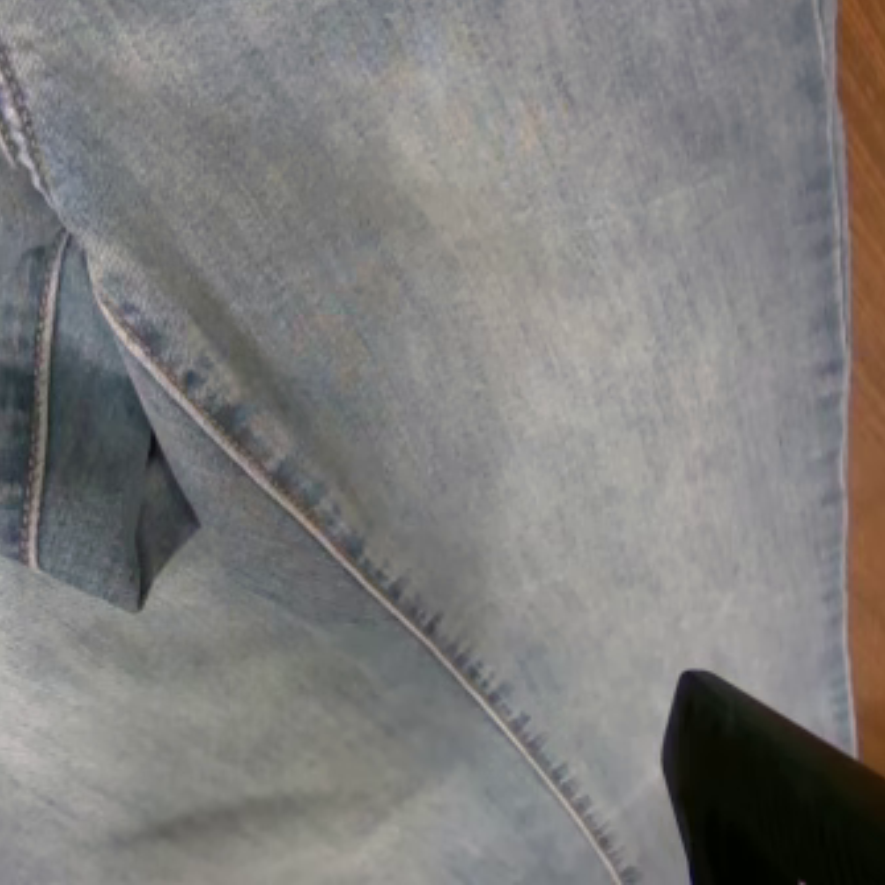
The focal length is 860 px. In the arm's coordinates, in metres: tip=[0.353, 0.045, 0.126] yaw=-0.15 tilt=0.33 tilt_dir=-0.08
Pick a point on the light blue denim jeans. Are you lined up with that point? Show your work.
Light blue denim jeans: at (159, 326)
Spot straight below the gripper: (134, 326)
Error right in the image ≈ 0.007 m
Error up in the image ≈ 0.000 m
Image right, in the arm's axes = (cos(yaw), sin(yaw)) = (cos(-0.15), sin(-0.15)) = (0.989, -0.149)
Image up, in the arm's axes = (-sin(yaw), cos(yaw)) = (0.149, 0.989)
Move = error right × image right + error up × image up = 0.007 × (0.989, -0.149) + 0.000 × (0.149, 0.989) = (0.007, -0.001) m
Goal = tip + move = (0.353, 0.045) + (0.007, -0.001) = (0.360, 0.044) m
Distance to move = √(0.007² + (-0.001)²) = 0.007 m
Lined up (within 0.02 m)? 0.007 < 0.02, so yes
